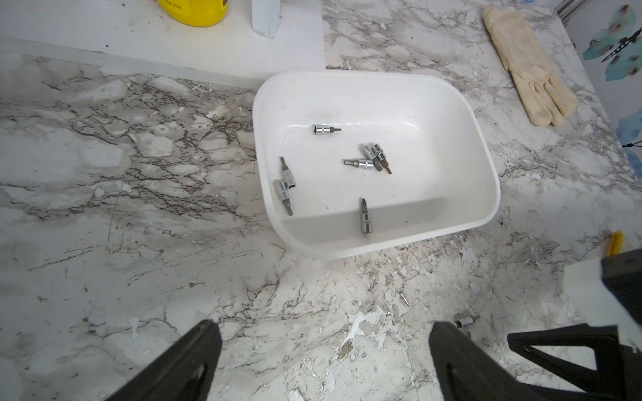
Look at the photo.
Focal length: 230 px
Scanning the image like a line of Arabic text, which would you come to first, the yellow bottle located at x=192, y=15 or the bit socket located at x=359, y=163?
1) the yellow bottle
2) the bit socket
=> 2) the bit socket
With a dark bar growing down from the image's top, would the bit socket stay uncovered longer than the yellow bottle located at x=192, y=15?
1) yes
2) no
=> 1) yes
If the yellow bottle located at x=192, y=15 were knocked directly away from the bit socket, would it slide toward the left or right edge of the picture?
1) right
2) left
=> 2) left
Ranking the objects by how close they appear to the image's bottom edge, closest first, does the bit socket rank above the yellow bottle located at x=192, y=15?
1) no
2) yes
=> 2) yes
